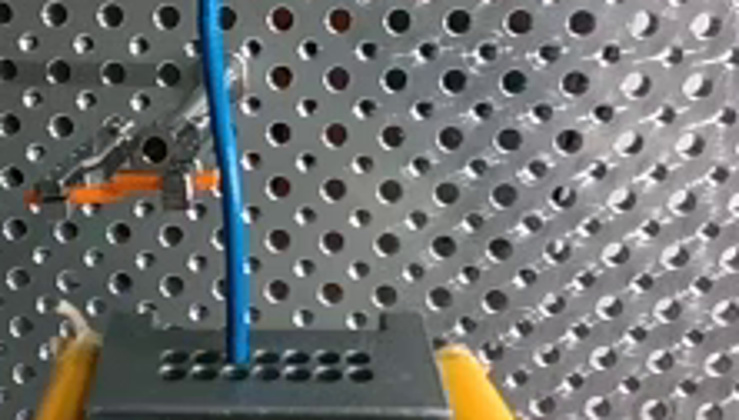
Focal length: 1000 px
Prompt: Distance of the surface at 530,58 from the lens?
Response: About 35.0 cm

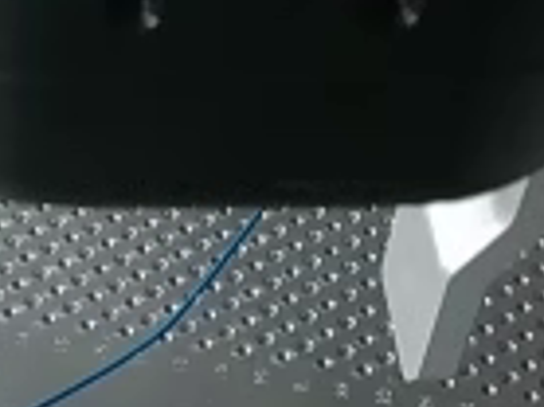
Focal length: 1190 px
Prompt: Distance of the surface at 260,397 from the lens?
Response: About 57.0 cm

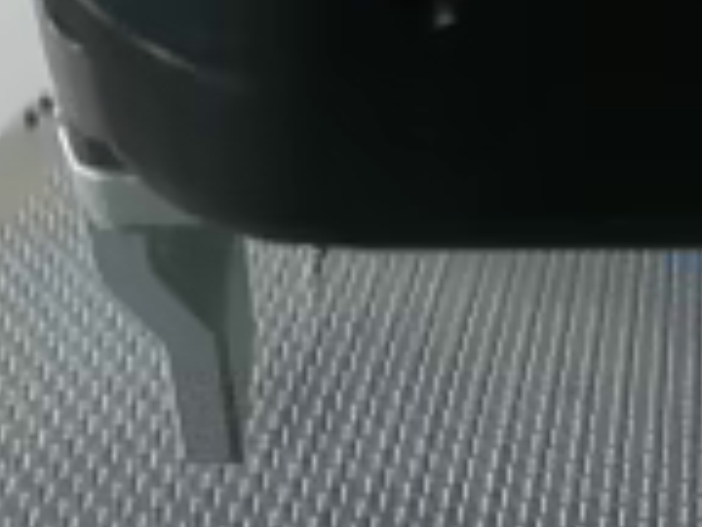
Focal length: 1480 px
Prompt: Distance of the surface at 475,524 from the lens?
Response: About 72.2 cm

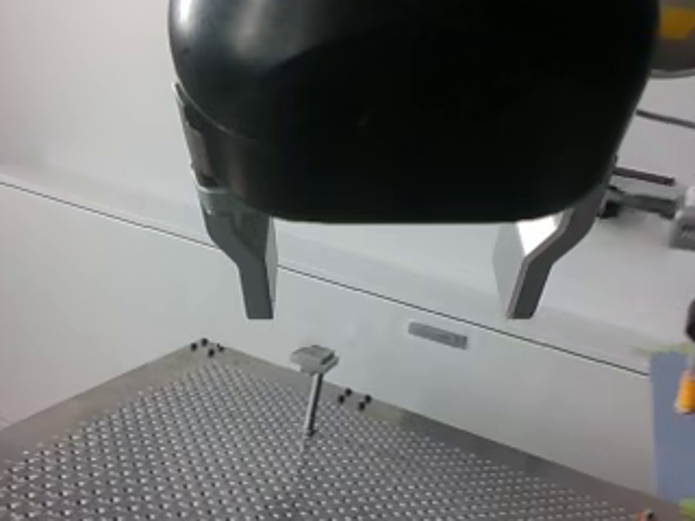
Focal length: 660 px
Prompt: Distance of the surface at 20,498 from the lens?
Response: About 57.2 cm

